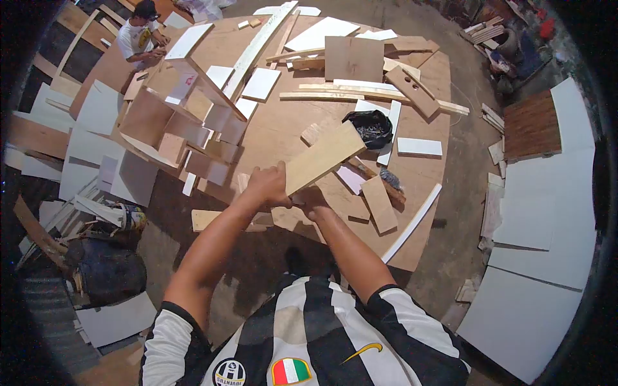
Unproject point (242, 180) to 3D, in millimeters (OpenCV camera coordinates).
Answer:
(-169, -16, 507)

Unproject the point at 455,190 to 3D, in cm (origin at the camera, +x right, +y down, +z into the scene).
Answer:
(117.7, 3.6, 123.8)

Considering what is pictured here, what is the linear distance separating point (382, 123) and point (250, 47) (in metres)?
0.843

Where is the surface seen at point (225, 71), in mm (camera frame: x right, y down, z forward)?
(-296, -419, 587)

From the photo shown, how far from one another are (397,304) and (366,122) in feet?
2.198

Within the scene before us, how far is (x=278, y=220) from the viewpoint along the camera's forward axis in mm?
761

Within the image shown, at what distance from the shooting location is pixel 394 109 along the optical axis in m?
0.751

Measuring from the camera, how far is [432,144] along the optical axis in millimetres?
715

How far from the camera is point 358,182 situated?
2.381 ft

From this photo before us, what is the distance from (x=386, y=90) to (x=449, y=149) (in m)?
0.922

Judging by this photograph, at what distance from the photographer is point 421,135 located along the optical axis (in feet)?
2.368

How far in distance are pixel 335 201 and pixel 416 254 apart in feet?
1.408

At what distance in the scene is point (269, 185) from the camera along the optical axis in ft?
1.555

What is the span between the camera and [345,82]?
79.9 cm

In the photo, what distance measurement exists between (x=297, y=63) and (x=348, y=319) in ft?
3.194

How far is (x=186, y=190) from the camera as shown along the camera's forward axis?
2.657 feet

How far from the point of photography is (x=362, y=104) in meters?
0.765
